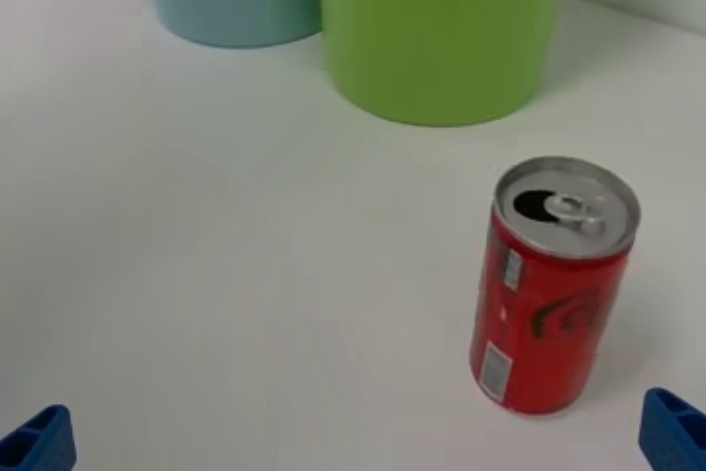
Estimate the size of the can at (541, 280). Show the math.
Physical size ≈ 10.6 cm
Edges: (501, 402), (581, 162)
Size in pixels = √((581 − 501)² + (402 − 162)²) = 253 px
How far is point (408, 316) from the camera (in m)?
0.370
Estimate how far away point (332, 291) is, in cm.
38.2
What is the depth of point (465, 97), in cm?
46.8
